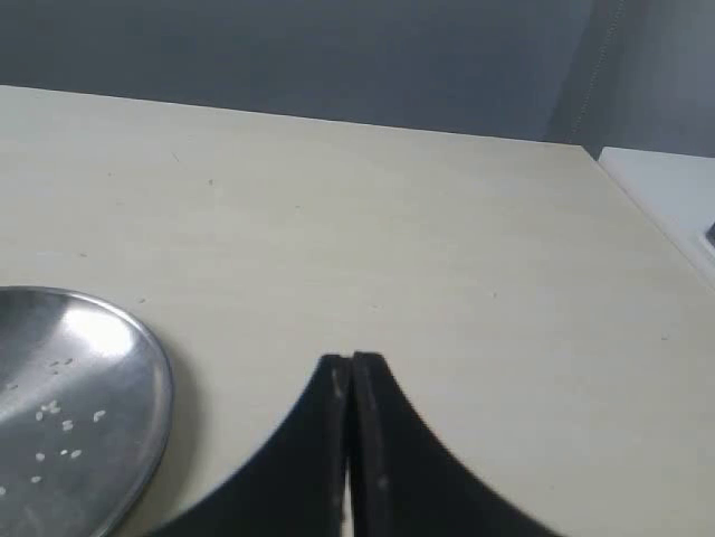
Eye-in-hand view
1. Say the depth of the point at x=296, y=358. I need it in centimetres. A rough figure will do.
36 cm.
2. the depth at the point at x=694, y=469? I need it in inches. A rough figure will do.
13 in.
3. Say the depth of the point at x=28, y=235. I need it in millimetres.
420 mm.
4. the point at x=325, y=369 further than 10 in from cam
Nope.
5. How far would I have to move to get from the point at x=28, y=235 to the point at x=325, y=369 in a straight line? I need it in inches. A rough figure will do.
16 in.
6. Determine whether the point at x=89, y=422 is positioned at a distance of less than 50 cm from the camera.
Yep.
